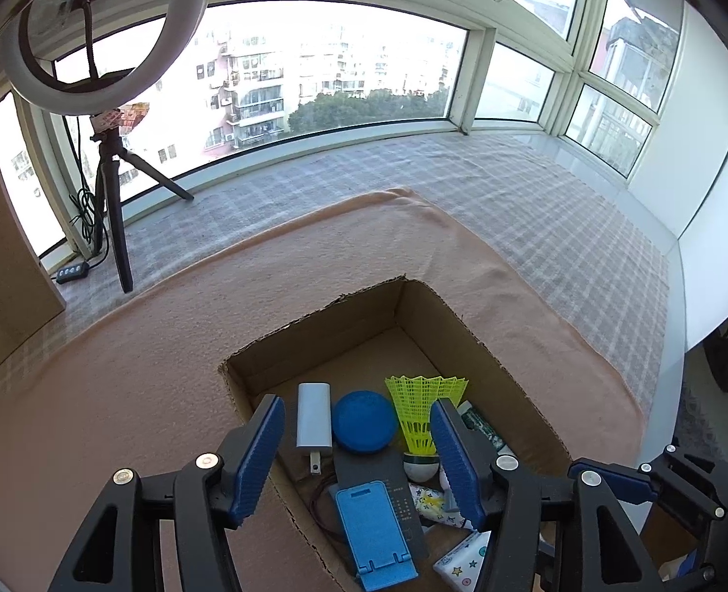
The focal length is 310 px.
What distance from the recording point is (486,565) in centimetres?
4.0

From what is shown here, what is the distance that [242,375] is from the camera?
0.20 m

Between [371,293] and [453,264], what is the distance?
152 mm

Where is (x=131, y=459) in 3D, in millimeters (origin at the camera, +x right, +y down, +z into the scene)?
(-188, 127, 169)

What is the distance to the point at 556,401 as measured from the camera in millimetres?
244

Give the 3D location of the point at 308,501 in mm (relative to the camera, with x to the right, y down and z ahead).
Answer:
(-38, 138, 172)

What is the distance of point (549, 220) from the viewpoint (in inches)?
19.37

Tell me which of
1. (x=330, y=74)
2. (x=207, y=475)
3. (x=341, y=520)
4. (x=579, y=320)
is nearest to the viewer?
(x=207, y=475)

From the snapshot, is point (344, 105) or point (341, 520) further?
point (344, 105)

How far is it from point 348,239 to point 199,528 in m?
0.32

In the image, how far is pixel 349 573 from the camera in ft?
0.43

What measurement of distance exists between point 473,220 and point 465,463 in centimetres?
42.1

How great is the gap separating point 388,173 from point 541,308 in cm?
32.2

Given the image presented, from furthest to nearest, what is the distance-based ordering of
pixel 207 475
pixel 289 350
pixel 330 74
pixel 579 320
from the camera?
pixel 330 74
pixel 579 320
pixel 289 350
pixel 207 475

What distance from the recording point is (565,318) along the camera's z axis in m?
0.33

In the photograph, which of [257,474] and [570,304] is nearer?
[257,474]

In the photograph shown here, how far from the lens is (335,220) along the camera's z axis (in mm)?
370

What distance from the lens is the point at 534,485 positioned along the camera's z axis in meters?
0.06

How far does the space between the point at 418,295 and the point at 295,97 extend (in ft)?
1.55

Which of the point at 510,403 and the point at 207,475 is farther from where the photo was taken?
the point at 510,403

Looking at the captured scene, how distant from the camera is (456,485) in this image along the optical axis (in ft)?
0.24

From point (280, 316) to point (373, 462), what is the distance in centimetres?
15.3

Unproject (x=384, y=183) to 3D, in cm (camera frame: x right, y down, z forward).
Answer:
(3.2, -17.6, 46.1)
